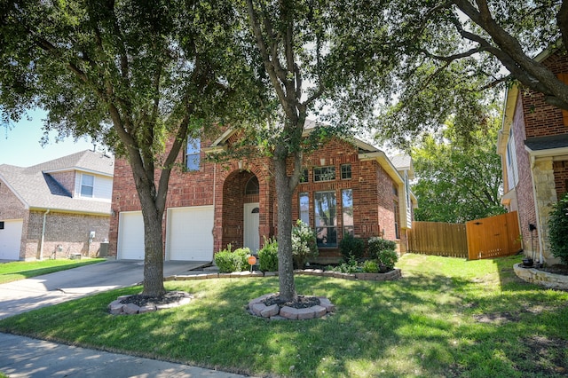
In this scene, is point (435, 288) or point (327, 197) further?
point (327, 197)

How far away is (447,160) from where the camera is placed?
96.3ft

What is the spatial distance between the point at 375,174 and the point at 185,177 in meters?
7.88

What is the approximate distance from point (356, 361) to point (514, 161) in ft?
42.5

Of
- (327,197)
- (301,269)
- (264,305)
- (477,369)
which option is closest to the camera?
(477,369)

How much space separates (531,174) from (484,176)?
858 inches

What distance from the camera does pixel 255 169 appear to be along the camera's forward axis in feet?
43.5

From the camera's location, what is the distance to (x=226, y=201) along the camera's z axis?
544 inches

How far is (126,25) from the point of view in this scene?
7.74 m

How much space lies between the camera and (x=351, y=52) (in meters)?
8.28

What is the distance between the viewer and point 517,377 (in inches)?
143

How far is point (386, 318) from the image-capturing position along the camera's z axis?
18.9 ft

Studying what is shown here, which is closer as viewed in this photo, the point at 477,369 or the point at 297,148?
the point at 477,369

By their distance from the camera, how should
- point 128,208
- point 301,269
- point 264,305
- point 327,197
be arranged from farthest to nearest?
point 128,208 → point 327,197 → point 301,269 → point 264,305

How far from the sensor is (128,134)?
786 centimetres

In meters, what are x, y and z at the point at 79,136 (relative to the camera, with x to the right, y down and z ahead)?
(-5.87, -1.52, 9.98)

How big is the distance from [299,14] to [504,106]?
8.47 meters

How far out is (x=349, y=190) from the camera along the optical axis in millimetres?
12523

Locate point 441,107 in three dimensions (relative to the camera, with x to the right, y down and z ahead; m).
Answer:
(4.70, -2.42, 10.37)

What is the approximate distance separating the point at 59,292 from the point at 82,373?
20.9ft

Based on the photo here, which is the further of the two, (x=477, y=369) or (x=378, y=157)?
(x=378, y=157)

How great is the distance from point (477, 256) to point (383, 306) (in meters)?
11.8

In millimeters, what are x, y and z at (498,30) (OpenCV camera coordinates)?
(3760, -2779, 6098)
